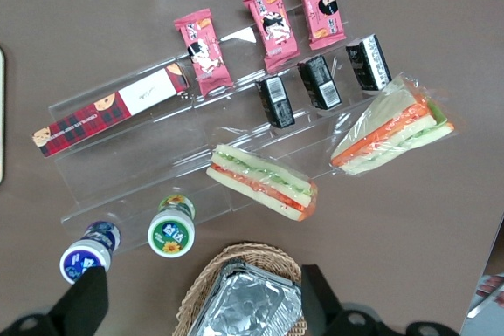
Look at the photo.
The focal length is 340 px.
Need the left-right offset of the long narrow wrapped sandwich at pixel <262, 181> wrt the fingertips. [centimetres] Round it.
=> 5 centimetres right
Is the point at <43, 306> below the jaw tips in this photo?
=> yes
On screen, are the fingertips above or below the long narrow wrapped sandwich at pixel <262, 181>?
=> below
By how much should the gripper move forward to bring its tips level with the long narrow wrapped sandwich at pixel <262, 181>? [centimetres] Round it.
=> 25 centimetres
